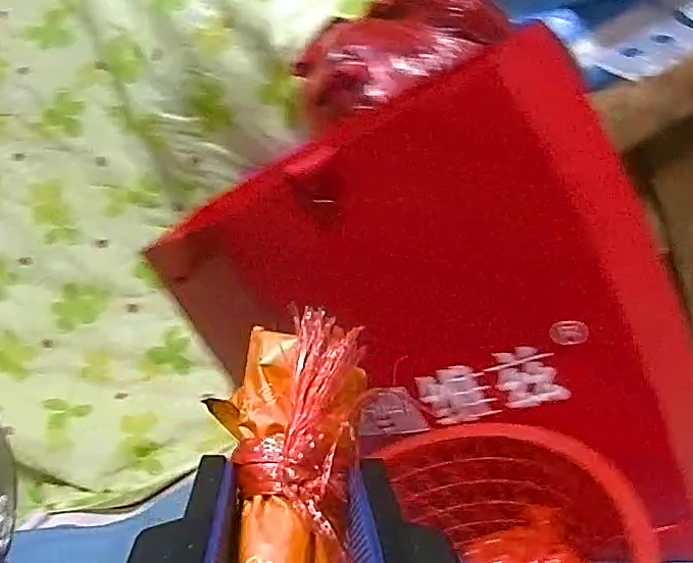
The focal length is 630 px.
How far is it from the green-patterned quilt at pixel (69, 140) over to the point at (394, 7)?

approx 872 mm

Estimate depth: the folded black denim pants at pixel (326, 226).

No folded black denim pants in view, so I can't say.

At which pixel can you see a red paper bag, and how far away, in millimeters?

(478, 262), 295 mm

